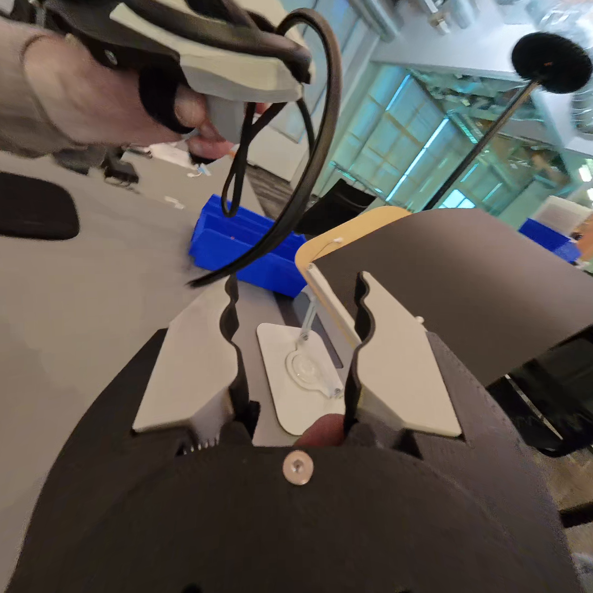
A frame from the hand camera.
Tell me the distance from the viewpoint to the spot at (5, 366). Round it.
27 centimetres
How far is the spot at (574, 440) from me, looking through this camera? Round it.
129 centimetres
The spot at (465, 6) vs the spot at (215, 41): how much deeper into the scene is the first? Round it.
255 centimetres
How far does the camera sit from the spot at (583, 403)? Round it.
132 centimetres
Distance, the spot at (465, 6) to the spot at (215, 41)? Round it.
435 centimetres
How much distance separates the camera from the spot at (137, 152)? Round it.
100 centimetres
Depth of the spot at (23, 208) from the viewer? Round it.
41 centimetres
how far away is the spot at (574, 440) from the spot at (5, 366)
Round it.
214 centimetres
